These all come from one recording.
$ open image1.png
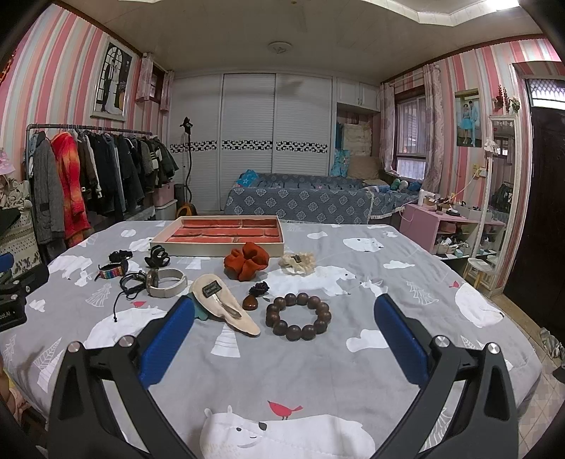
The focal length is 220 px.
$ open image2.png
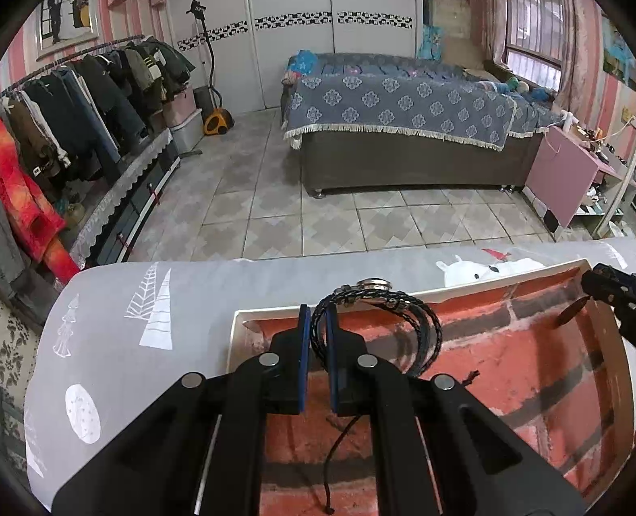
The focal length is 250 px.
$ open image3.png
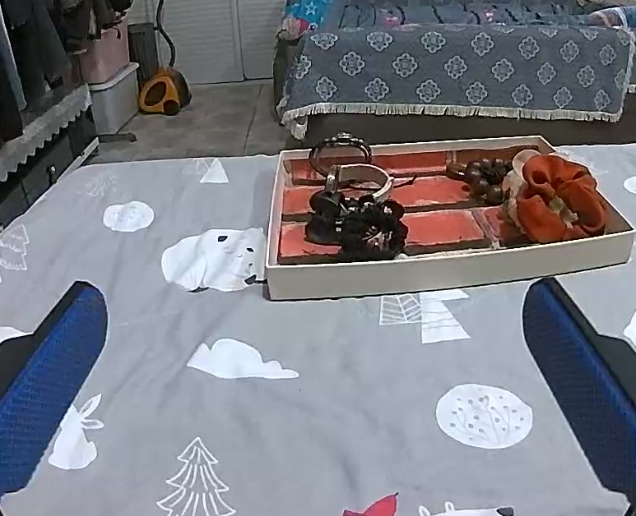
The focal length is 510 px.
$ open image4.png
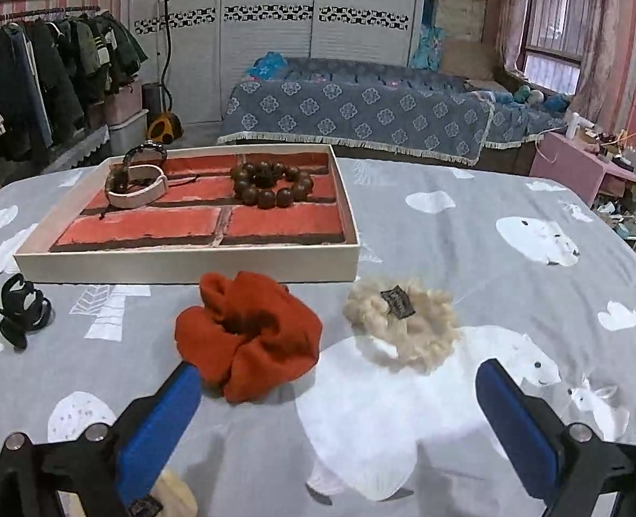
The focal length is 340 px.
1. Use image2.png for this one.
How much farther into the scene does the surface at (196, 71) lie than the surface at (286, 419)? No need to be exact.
~2.0 meters
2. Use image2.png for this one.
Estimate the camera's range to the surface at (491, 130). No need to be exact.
~1.1 meters
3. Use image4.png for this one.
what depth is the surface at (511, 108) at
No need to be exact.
~1.5 meters
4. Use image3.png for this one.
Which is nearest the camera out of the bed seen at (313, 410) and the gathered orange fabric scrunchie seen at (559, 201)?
the bed
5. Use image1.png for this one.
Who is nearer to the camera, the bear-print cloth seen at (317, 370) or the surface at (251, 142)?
the bear-print cloth seen at (317, 370)
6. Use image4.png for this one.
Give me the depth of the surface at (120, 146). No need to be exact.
~2.4 meters
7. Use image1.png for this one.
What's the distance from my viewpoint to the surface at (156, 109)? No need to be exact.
~2.8 meters
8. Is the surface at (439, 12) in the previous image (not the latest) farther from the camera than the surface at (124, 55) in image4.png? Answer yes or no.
yes
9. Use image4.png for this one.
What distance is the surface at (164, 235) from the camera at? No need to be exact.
~0.3 meters
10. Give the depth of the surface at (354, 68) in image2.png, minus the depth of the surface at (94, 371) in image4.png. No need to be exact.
1.7 meters
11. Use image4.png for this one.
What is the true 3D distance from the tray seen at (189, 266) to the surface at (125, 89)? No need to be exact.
~2.9 meters
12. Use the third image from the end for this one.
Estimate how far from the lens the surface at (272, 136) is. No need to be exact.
~2.2 meters
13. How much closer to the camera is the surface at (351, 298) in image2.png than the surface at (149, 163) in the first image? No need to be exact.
1.9 meters
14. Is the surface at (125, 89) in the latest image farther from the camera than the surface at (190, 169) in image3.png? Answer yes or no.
yes
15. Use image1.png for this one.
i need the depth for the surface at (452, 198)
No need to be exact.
~1.8 meters
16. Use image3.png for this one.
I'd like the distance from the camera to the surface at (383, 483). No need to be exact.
~0.3 meters
